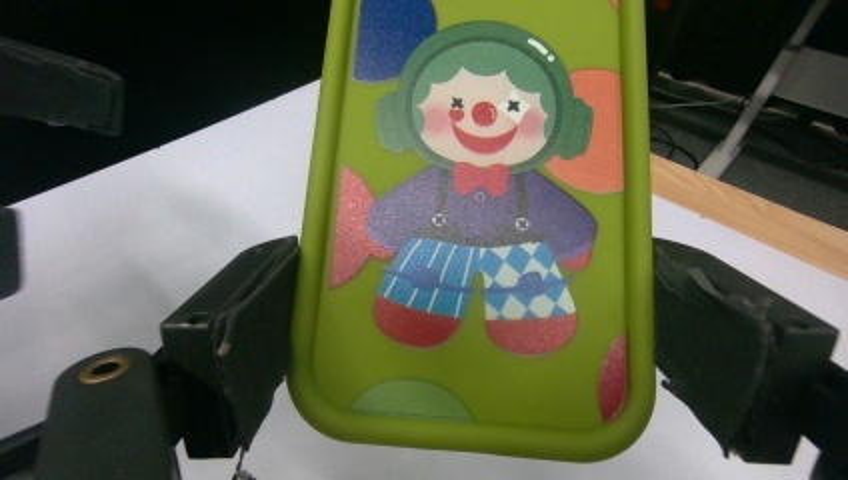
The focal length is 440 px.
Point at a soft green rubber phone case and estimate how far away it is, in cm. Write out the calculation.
Pixel: (473, 333)
Edge pixels: (305, 230), (649, 230)
Span in pixels = 649 - 305 = 344 px
Actual span ~ 6.6 cm
Distance from the camera = focal length * actual span / span in pixels = 440 * 6.6 / 344 = 8.4 cm
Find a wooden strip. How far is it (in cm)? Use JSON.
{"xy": [773, 225], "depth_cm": 37.6}
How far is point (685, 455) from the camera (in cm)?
21.8
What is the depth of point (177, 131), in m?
1.147
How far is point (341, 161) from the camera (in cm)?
8.8
